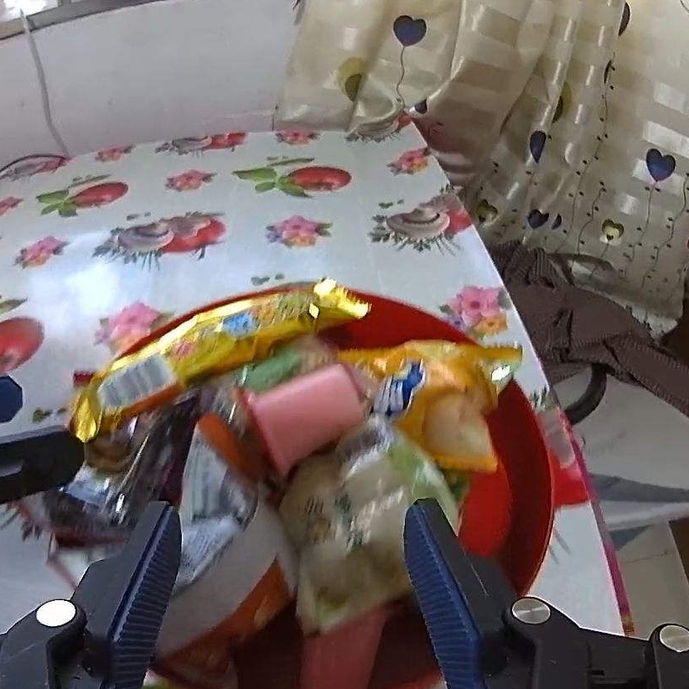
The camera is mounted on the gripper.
(1) If a cloth were dragged sideways across the view toward the right, which would be the final one it met, the yellow packet @ x=447, y=386 or the pink roll?
[1] the pink roll
[2] the yellow packet
Solution: 2
(2) To widen the gap between the gold wafer bar and the yellow packet @ x=447, y=386 by nudging only the yellow packet @ x=447, y=386, which side of the yellow packet @ x=447, y=386 do you touch, left or right, in the camera's view?
[1] right
[2] left
Solution: 2
(3) If you cropped inward from the right edge of this photo, which would be cut off first, the pale green packet @ x=359, y=504 or the gold wafer bar?
[1] the gold wafer bar
[2] the pale green packet
Solution: 2
